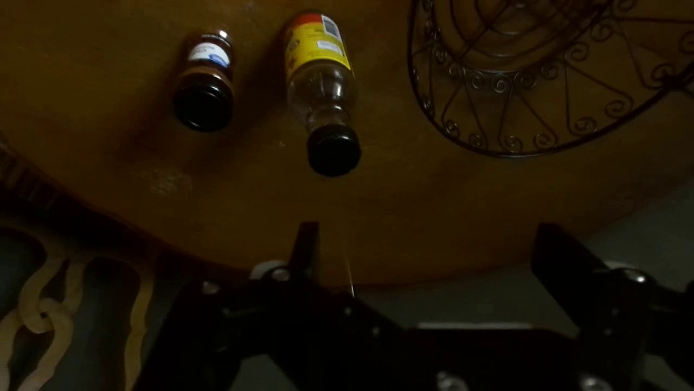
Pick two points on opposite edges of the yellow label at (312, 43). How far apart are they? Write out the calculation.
Actual size ~ 5.4 cm
Opposite edges: (285, 48), (341, 39)
Size in the image = sqrt((341 - 285)**2 + (48 - 39)**2) = 57 px
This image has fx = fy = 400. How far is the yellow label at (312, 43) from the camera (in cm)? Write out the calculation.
Distance = focal length * actual size / size in the image = 400 * 5.4 / 57 = 37.9 cm
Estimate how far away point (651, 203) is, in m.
0.732
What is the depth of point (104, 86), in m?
0.439
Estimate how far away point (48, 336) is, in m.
0.863
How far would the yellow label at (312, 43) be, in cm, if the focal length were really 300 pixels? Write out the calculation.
Distance = focal length * actual size / size in the image = 300 * 5.4 / 57 = 28.4 cm
